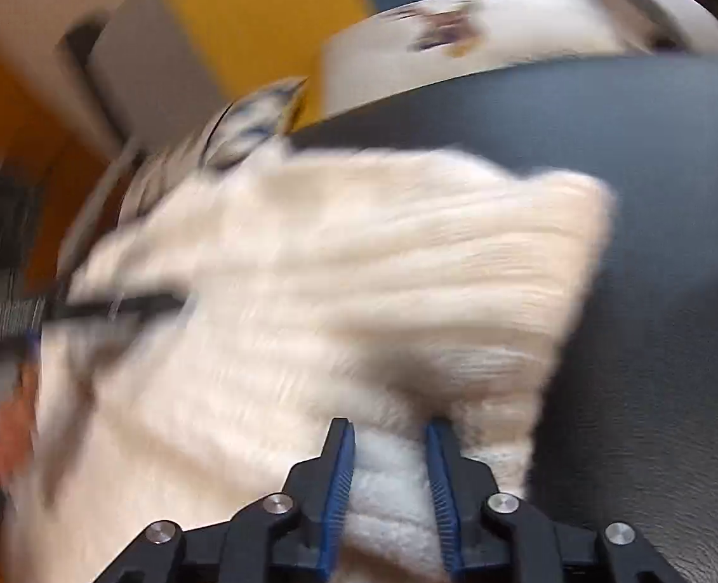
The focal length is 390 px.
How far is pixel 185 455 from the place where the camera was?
156 mm

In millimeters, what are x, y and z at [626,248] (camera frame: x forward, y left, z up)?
(126, -104, 19)

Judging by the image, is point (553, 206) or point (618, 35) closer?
point (553, 206)

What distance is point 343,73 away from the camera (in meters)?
0.57

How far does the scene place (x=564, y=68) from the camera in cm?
20.5

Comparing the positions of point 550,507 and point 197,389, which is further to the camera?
point 197,389

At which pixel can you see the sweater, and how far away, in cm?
(367, 276), 14.9 cm

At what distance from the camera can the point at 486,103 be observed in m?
0.22

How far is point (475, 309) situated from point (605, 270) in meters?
0.06

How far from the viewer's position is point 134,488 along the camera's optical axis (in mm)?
167

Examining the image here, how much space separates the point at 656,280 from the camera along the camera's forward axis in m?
0.11

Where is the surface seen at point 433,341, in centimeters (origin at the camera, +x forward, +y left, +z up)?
(11.7, -2.3, -1.5)

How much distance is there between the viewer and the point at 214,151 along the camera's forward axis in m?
0.67

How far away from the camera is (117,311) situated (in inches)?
7.09

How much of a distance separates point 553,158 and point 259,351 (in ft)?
0.55

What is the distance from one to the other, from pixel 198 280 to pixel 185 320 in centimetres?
2.8

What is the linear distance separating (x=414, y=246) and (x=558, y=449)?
87 millimetres

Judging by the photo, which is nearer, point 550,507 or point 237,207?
point 550,507
